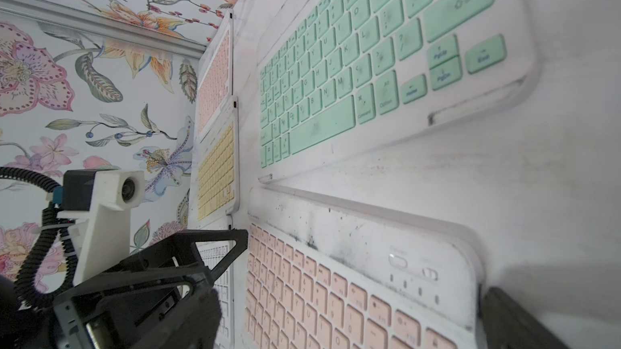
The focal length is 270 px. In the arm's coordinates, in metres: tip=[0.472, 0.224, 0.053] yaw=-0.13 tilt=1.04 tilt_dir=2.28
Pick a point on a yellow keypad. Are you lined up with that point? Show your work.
Yellow keypad: pixel (216, 167)
Where the gripper would land if it went straight down: (413, 287)
Offset right in the picture: about -0.373 m
Offset up in the picture: about 0.075 m
Picture right, in the arm's axes = (cos(yaw), sin(yaw)) = (cos(-0.13), sin(-0.13)) = (0.992, -0.130)
Picture up, in the arm's axes = (-sin(yaw), cos(yaw)) = (0.130, 0.992)
Move = offset right * picture right + offset up * picture up = -0.373 * (0.992, -0.130) + 0.075 * (0.130, 0.992) = (-0.360, 0.123) m
New position = tip + move = (0.472, 0.224) + (-0.360, 0.123) = (0.112, 0.347) m
Distance to move = sqrt((-0.360)^2 + 0.123^2) = 0.380 m
Lined up (within 0.02 m)? 0.380 >= 0.02, so no
